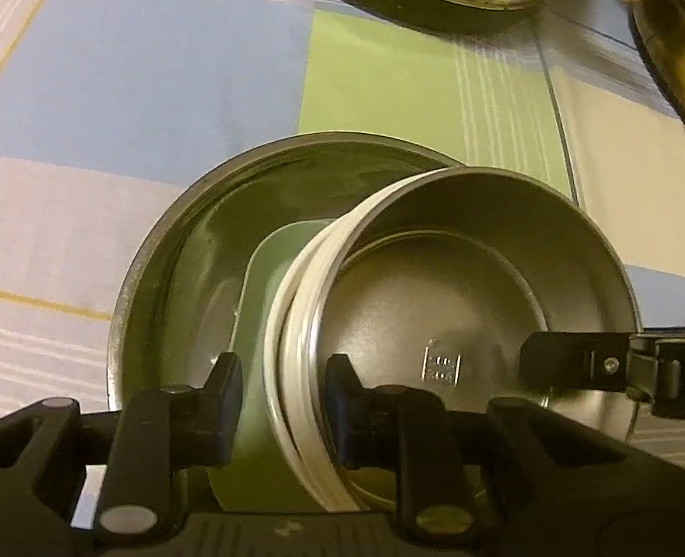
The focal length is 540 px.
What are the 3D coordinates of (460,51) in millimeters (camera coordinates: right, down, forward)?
(82, -151, 335)

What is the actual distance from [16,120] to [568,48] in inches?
15.11

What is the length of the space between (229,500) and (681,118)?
1.433 ft

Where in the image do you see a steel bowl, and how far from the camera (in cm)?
[475,283], 18.9 cm

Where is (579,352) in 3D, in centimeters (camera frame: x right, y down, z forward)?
(7.4, 2.4, 15.7)

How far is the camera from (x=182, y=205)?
20.6cm

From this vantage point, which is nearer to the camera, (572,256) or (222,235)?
(572,256)

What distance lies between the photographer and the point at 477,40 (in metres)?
0.344

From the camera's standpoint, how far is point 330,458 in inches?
4.73

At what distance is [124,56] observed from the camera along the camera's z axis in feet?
0.872

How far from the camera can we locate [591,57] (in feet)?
1.213

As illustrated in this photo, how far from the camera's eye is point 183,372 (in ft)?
0.642

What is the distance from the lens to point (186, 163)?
253 mm

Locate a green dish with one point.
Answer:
[273,268]

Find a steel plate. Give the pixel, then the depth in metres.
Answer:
(186, 283), 0.203 metres

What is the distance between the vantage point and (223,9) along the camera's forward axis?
0.296 m

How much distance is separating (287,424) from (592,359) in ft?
0.306

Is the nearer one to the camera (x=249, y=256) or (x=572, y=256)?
(x=572, y=256)

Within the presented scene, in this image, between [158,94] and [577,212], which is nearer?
[577,212]

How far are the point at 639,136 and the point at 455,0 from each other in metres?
0.173

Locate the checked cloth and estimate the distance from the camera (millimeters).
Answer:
(128, 80), 261 millimeters
